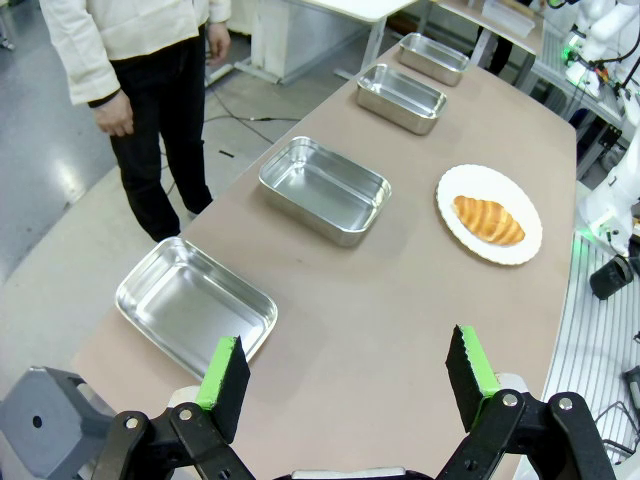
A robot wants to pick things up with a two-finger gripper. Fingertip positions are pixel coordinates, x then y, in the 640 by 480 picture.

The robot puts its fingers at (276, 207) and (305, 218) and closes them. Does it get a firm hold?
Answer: No

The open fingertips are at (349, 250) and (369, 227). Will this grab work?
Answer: No

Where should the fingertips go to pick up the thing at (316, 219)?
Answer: [[358, 221], [381, 231]]

